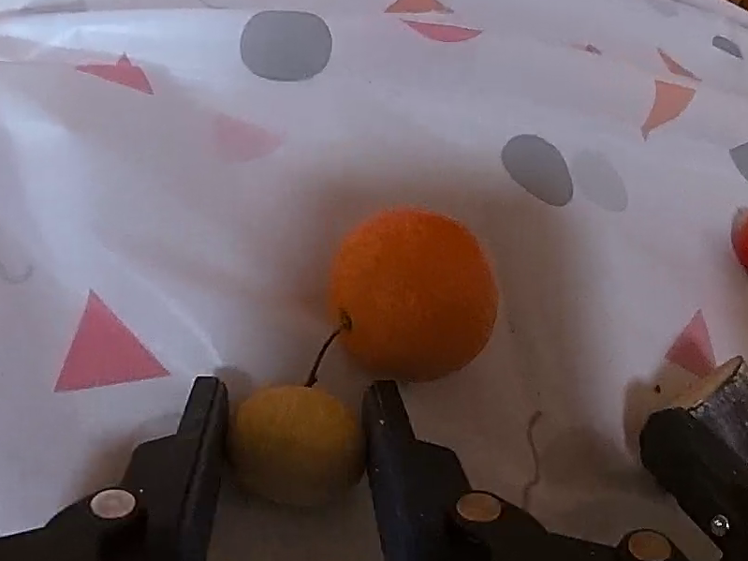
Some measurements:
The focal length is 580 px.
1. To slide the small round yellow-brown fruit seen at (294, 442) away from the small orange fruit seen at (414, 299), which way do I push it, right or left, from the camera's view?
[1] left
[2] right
[1]
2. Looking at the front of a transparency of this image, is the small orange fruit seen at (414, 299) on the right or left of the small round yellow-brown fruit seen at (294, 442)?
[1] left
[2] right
[2]
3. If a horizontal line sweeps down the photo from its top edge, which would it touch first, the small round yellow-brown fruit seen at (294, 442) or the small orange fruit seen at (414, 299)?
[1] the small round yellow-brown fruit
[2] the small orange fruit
[2]
